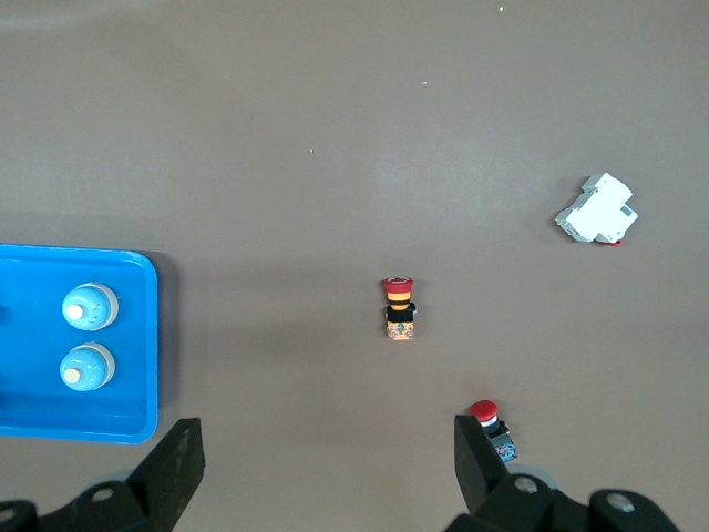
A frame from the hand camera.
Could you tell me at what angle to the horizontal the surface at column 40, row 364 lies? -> 1°
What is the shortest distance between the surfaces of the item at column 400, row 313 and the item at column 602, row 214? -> 7.5 in
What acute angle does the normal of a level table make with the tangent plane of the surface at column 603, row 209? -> 90°
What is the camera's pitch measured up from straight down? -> 7°
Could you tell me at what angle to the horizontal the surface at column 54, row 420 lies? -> 58°
